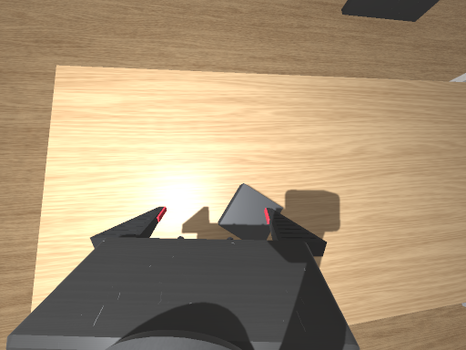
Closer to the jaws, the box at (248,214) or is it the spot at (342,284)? The box
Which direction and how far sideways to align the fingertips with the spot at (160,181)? Left: 0.127 m
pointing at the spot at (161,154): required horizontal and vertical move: Left: 0.129 m, up: 0.007 m
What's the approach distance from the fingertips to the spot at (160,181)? 0.148 m
